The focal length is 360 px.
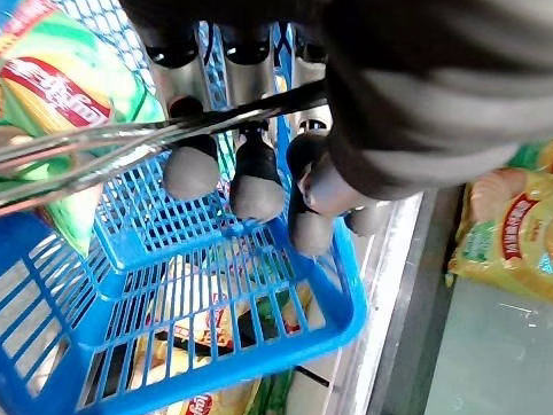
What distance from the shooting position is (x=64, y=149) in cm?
11.5

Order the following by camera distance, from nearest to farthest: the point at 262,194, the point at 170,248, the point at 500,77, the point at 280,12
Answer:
the point at 500,77 → the point at 280,12 → the point at 262,194 → the point at 170,248

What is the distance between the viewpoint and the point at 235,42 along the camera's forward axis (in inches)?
4.30

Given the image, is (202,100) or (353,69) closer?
(353,69)

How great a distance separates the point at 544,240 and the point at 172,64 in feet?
1.729

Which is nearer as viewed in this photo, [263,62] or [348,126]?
[348,126]

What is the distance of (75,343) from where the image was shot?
295 mm

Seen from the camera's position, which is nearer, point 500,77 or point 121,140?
point 500,77

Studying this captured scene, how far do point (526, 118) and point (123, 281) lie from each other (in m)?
0.437

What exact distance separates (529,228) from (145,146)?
527mm

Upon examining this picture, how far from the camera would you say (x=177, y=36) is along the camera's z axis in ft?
0.311

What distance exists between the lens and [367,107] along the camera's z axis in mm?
65

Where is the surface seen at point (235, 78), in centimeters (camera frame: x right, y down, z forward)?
(-1.4, -4.3, 12.0)

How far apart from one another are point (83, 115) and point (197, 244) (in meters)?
0.229

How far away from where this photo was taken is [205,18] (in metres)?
0.083

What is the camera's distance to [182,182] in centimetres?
11.2

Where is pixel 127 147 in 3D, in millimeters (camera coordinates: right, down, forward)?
(-48, -19, 114)

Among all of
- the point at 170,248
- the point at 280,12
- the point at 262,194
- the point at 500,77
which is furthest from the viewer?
the point at 170,248

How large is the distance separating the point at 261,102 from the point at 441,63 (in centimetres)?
6.6

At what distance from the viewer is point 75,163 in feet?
0.640

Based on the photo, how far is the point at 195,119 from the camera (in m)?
0.111

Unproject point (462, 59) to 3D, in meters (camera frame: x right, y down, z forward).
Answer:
(0.026, -0.020, 0.053)

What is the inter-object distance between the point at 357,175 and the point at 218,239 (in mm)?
371
